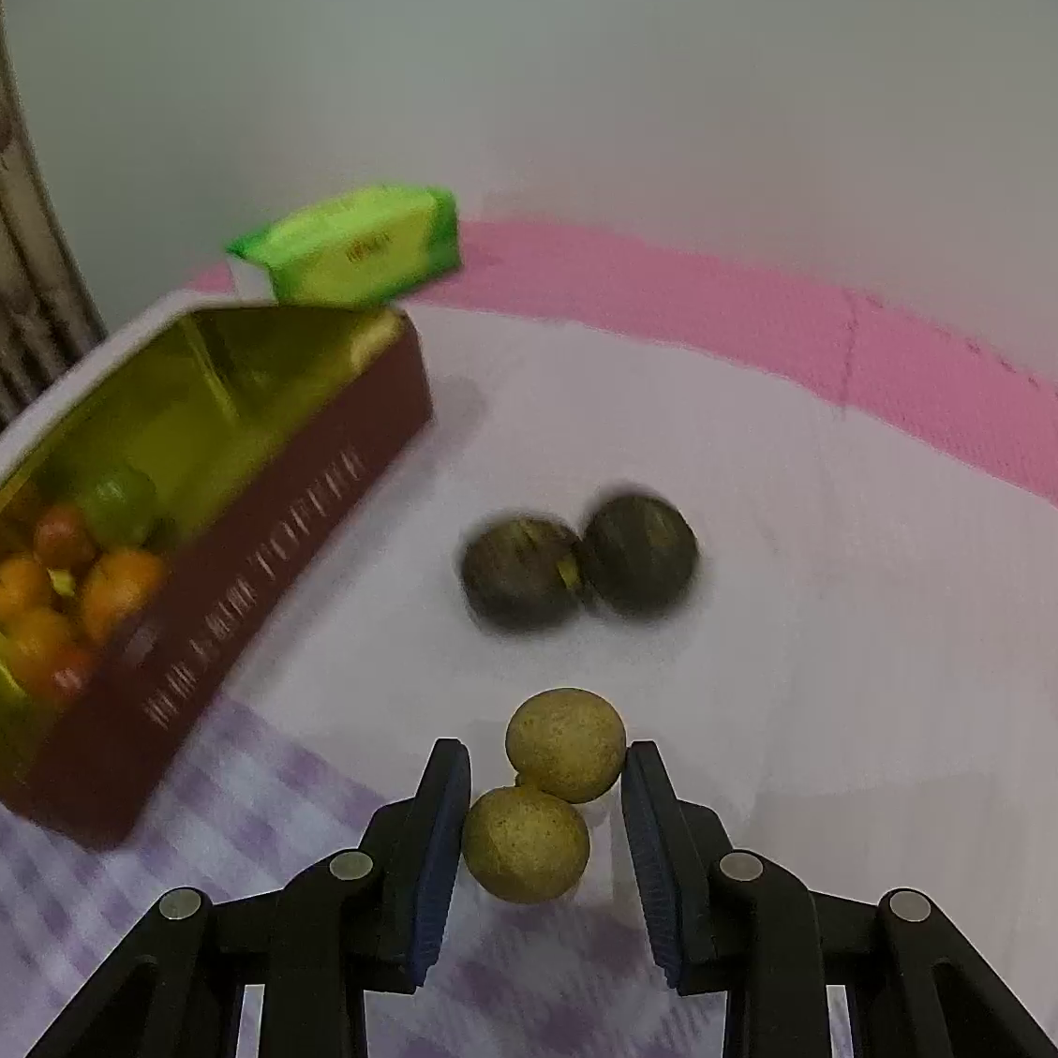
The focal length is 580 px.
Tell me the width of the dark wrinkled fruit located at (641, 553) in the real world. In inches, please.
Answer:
1.4 inches
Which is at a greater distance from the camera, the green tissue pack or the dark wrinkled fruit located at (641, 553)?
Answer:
the green tissue pack
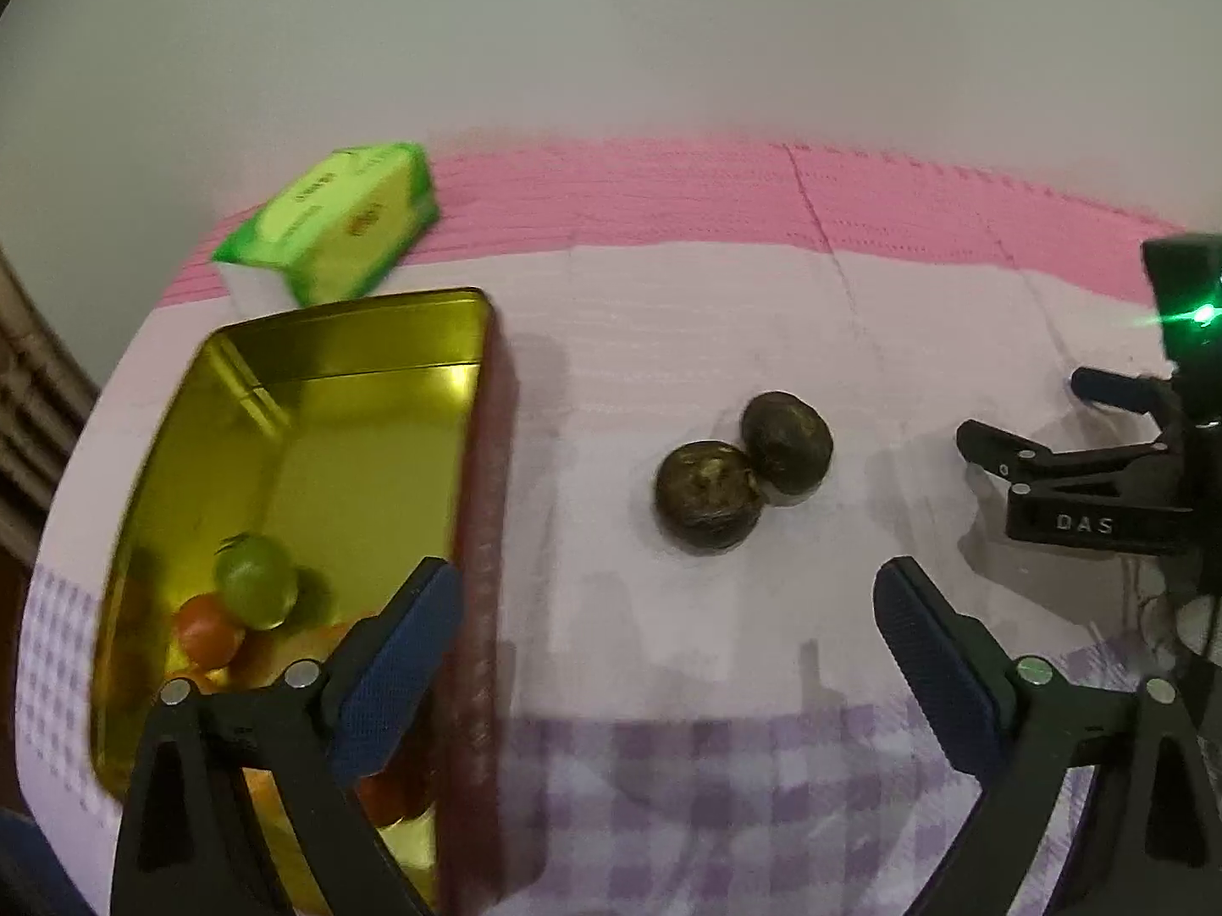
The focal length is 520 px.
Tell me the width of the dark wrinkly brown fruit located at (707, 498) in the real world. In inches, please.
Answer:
1.4 inches
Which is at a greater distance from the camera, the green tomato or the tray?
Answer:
the tray
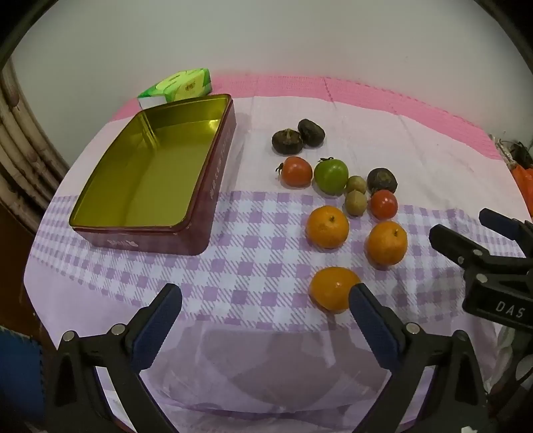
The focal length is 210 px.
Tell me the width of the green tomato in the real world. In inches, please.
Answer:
1.4 inches
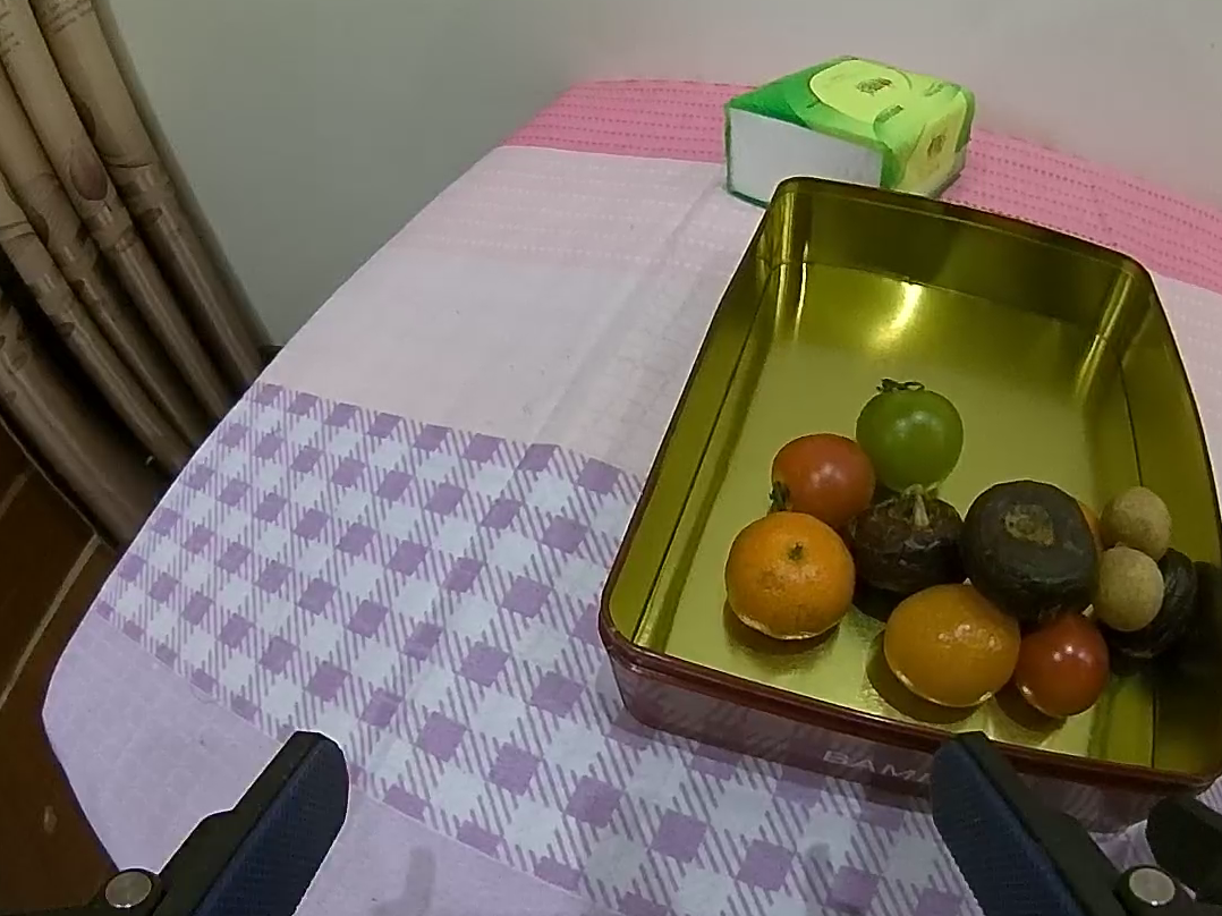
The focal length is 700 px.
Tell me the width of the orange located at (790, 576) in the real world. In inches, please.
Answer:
1.5 inches
